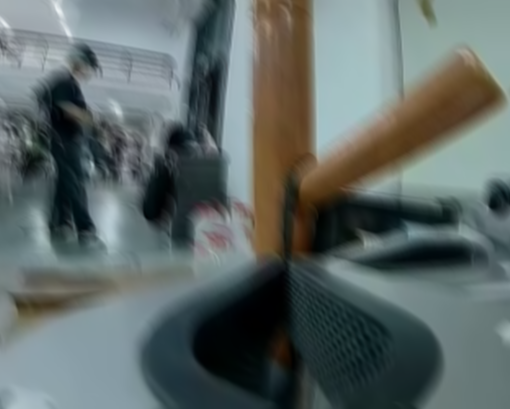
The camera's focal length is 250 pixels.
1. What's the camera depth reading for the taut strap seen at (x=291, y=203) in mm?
About 123mm
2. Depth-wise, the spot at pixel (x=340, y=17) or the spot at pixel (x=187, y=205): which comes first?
The spot at pixel (x=340, y=17)
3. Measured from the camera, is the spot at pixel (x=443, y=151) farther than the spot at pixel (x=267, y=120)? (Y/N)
Y
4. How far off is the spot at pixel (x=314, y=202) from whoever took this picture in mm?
About 118mm
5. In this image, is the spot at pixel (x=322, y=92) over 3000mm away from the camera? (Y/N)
N
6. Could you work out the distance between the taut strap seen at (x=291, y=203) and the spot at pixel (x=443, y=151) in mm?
About 1415mm
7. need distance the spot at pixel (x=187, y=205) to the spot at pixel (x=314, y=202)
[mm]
About 2227mm
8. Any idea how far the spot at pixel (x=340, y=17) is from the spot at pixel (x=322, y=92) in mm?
About 552mm
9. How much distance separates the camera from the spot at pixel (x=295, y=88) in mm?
About 100mm
